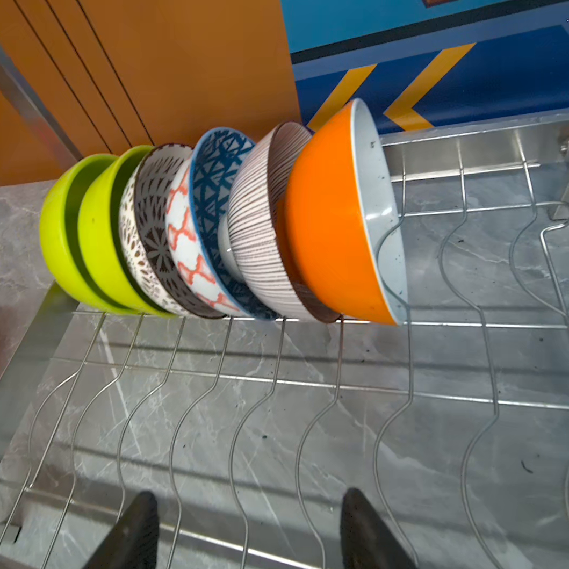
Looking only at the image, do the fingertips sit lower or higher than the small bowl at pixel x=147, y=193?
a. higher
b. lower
b
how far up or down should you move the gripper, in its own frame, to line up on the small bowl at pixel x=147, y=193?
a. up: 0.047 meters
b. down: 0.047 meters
a
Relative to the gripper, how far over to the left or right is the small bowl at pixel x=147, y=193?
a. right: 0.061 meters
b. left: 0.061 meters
b
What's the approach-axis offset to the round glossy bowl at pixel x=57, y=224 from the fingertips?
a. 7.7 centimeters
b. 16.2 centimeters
b
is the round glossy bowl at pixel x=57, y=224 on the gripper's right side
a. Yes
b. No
b
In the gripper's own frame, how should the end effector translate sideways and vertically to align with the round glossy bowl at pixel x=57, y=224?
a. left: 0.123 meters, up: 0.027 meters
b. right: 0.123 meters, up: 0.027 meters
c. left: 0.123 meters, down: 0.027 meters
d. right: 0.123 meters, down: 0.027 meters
a
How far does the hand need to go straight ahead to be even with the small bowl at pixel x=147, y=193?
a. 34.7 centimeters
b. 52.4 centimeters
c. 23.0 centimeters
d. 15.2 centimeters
d
